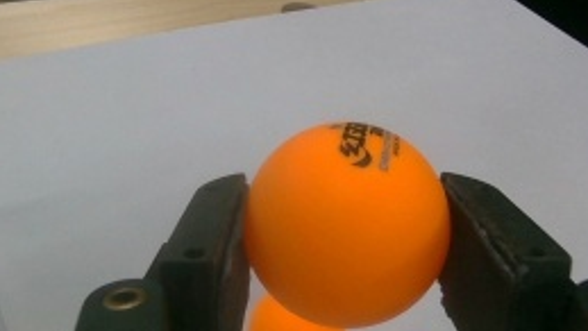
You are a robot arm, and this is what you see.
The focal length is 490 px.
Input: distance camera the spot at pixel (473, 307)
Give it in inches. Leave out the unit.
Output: 3.0
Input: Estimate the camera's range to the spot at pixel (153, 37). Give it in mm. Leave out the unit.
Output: 360
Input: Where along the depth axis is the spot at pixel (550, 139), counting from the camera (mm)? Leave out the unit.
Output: 380
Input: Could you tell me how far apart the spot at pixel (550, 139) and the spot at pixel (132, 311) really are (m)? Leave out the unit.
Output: 0.387
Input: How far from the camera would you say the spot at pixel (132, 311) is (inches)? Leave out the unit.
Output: 2.5
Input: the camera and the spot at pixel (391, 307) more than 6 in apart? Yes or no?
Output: no
